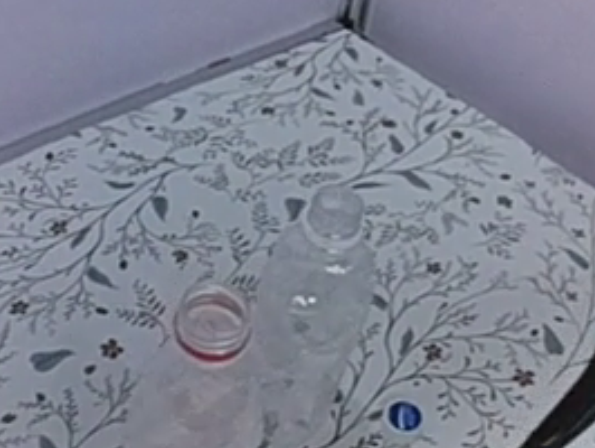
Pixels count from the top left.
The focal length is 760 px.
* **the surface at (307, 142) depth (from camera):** 75.1 cm
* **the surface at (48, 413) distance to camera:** 49.7 cm
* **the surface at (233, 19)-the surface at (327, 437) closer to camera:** the surface at (327, 437)
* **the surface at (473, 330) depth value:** 60.6 cm
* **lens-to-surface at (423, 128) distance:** 79.5 cm
